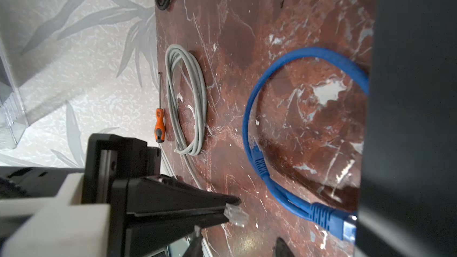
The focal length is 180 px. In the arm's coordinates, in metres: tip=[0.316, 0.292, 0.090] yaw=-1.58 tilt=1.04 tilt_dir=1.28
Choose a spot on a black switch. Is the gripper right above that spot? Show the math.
Black switch: pixel (431, 119)
Spot straight below the gripper: (307, 208)
Error right in the image ≈ 0.051 m
Error up in the image ≈ 0.063 m
Image right, in the arm's axes = (cos(yaw), sin(yaw)) = (cos(-1.58), sin(-1.58)) = (-0.009, -1.000)
Image up, in the arm's axes = (-sin(yaw), cos(yaw)) = (1.000, -0.009)
Move = error right · image right + error up · image up = 0.051 · (-0.009, -1.000) + 0.063 · (1.000, -0.009) = (0.063, -0.052) m
New position = tip + move = (0.316, 0.292) + (0.063, -0.052) = (0.379, 0.240) m
Length of the move = √(0.063² + (-0.052)²) = 0.082 m
Lined up (within 0.02 m)? 0.082 ≥ 0.02, so no
